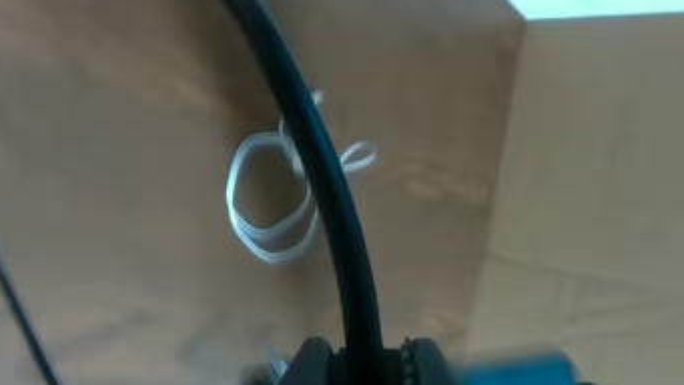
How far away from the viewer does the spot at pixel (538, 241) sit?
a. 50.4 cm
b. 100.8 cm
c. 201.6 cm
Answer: b.
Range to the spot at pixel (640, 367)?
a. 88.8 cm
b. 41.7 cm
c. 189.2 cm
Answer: a.
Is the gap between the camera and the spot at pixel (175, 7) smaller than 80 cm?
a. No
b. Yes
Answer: b.
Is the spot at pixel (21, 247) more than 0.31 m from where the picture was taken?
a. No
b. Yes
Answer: b.
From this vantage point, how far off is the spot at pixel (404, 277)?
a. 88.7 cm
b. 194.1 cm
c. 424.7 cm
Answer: a.
